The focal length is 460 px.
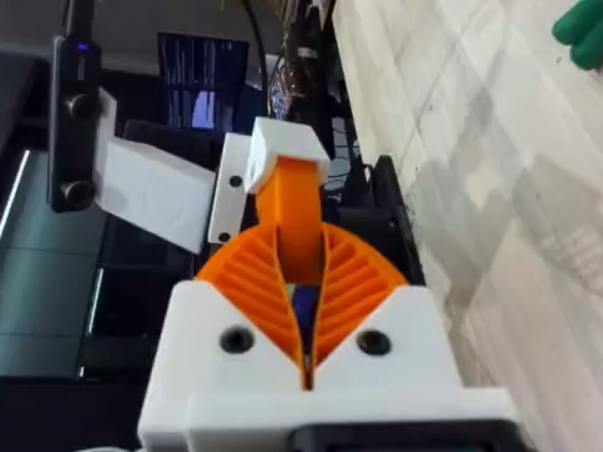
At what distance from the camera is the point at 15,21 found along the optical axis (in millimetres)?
2641

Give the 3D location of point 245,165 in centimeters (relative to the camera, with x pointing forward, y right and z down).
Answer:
(27.5, -3.4, -3.7)

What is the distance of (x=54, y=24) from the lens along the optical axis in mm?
2676

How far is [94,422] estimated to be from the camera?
1635 mm

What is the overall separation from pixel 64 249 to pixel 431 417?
3994 mm

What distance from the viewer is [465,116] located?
36.3cm

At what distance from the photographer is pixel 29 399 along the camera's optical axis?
1617 millimetres

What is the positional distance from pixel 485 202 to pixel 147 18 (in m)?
2.859

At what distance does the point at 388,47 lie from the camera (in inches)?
21.03

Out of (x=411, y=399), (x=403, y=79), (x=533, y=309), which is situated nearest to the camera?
(x=411, y=399)

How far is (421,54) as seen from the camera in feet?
1.466

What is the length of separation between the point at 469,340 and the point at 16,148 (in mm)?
3011

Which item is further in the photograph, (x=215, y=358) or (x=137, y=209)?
(x=137, y=209)

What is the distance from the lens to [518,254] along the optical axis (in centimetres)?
29.3

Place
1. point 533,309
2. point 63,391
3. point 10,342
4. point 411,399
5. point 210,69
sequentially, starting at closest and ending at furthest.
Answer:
point 411,399, point 533,309, point 63,391, point 210,69, point 10,342

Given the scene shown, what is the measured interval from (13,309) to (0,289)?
0.596 ft

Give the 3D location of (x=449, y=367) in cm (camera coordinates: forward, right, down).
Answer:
(12.4, 3.9, 3.8)

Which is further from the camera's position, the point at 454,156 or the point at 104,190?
the point at 454,156

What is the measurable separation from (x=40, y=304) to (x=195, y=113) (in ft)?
7.844

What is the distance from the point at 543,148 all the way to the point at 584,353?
11.8cm

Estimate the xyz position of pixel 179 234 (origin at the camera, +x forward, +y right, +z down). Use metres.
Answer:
(0.314, -0.084, 0.006)

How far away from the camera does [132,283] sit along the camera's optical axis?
11.956ft
